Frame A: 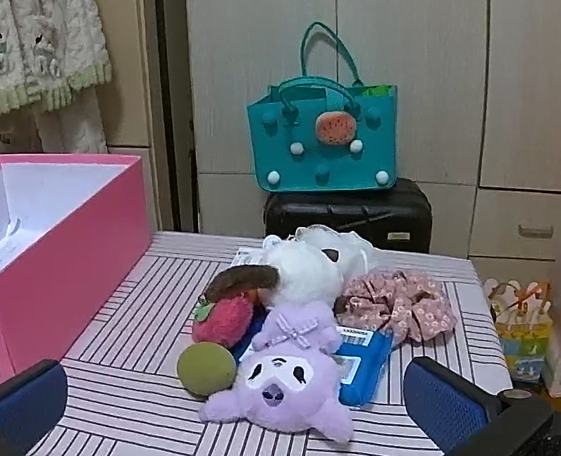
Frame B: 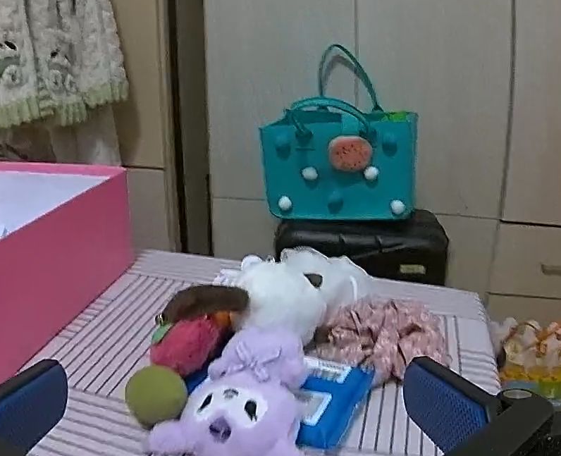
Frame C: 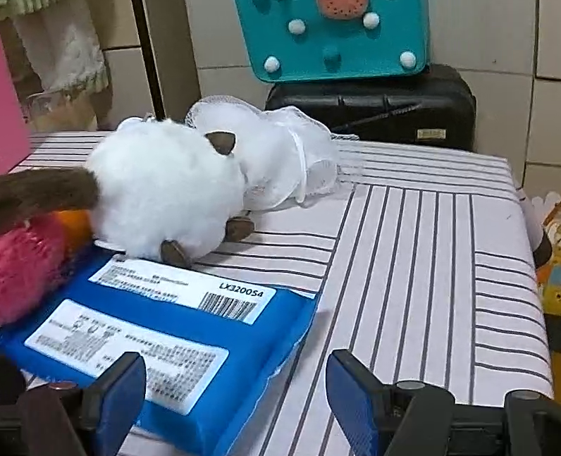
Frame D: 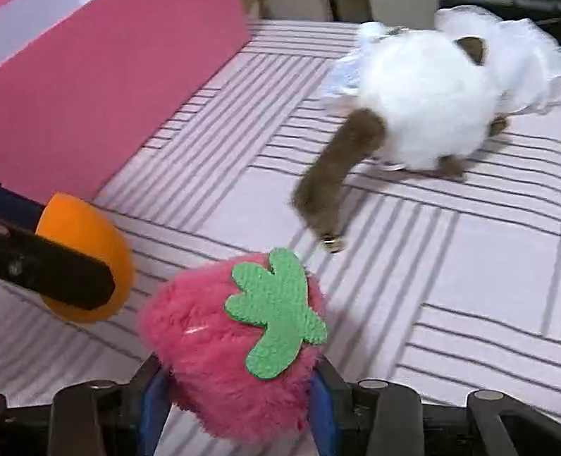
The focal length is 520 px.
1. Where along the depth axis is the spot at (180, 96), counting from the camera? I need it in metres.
0.38 m
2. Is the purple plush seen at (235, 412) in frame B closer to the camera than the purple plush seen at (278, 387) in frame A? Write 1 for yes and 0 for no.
1
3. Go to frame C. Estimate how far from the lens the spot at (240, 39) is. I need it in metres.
1.02 m
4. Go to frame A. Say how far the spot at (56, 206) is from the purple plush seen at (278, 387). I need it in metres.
0.40 m
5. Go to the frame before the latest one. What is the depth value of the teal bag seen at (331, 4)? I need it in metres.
0.75 m
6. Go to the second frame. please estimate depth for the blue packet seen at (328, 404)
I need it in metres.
0.33 m
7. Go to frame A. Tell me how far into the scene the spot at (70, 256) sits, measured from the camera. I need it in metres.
0.41 m
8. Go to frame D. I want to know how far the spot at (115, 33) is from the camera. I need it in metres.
0.31 m
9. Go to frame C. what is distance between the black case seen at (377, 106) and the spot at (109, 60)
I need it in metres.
0.78 m
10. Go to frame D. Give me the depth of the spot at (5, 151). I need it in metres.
0.25 m
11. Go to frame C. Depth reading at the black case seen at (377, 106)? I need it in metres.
0.81 m
